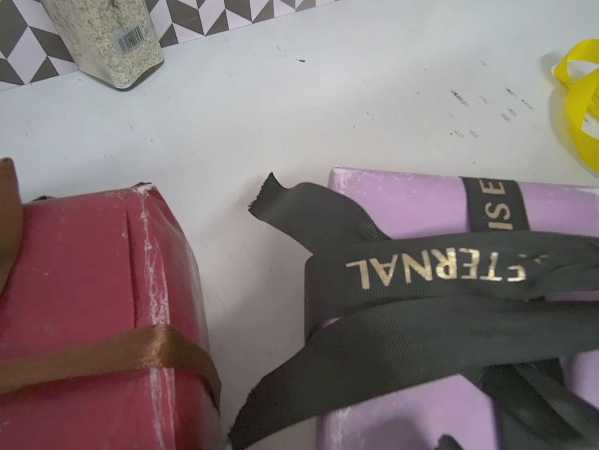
> For 'the gripper does not have the yellow ribbon @ (598, 93) on its ___ side' to be accurate in the camera view, which word goes in the blank, right or left?
left
> If the arm reached for the image centre instead of the yellow ribbon @ (598, 93), which way would it be off from the yellow ribbon @ (598, 93), right or left?
left
